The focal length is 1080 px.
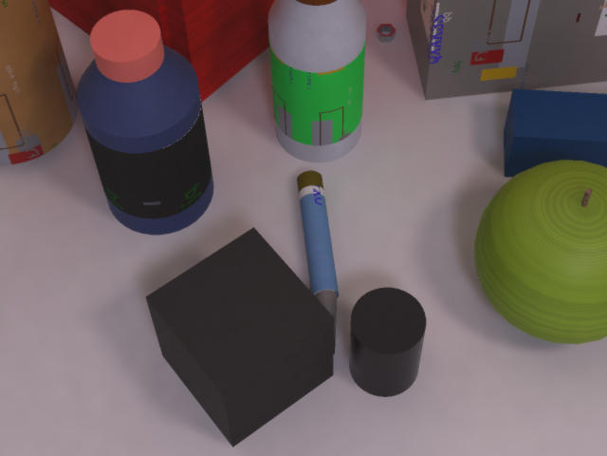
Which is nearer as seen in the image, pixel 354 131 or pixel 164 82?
pixel 164 82

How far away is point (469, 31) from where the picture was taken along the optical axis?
0.543 meters

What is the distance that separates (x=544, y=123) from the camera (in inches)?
21.00

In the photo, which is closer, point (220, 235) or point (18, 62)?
point (18, 62)

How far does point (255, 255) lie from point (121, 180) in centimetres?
8.2

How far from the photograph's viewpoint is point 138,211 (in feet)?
1.724

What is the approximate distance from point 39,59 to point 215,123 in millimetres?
104

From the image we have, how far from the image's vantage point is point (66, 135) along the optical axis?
1.870 ft

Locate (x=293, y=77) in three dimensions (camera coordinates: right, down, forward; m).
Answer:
(-0.005, -0.071, 0.512)

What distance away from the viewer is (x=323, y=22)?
486 mm

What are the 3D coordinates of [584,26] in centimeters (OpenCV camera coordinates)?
(14.3, -10.3, 55.0)

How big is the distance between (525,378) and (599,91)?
179 millimetres

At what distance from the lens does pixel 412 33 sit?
604mm

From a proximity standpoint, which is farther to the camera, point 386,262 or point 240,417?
point 386,262

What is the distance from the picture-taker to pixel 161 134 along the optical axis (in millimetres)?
478

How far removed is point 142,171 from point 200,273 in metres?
0.063

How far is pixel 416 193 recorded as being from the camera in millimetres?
553

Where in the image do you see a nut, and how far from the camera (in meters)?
[387, 28], 0.611 meters

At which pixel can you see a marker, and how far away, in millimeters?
(318, 241), 524 millimeters
